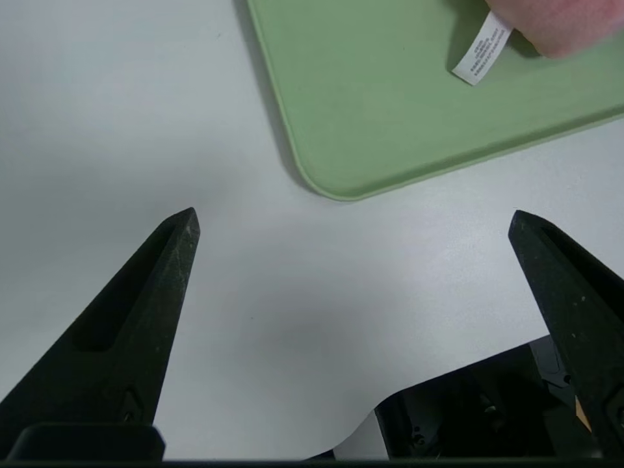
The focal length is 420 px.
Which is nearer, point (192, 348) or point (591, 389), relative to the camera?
point (591, 389)

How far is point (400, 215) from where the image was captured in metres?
0.283

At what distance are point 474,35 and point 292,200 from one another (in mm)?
163

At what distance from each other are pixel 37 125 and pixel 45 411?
23.6cm

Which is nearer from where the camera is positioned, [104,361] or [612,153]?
[104,361]

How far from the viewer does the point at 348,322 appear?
0.938ft

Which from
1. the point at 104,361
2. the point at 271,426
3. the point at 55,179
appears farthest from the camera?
the point at 271,426

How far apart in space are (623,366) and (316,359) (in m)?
0.226

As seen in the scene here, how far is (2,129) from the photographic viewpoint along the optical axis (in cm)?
24.4

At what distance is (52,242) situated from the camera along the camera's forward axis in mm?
255

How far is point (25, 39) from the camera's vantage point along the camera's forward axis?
0.790 feet

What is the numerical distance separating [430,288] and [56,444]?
0.262 m

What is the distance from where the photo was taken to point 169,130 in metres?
0.257

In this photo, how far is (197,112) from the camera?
0.848 ft

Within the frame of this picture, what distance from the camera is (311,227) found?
0.276 meters

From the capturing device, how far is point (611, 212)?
1.000 ft

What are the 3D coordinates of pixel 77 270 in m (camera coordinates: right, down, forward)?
(-0.144, 0.022, 0.258)

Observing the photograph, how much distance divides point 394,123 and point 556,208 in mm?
137

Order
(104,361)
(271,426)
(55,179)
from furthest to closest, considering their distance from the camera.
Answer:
(271,426) → (55,179) → (104,361)

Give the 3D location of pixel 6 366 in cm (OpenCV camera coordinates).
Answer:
(-18.8, 8.2, 25.9)

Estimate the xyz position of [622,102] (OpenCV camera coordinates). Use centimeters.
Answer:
(22.4, -9.5, 29.5)

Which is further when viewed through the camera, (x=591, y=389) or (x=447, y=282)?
(x=447, y=282)

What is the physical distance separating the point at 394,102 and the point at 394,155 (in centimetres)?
3.4
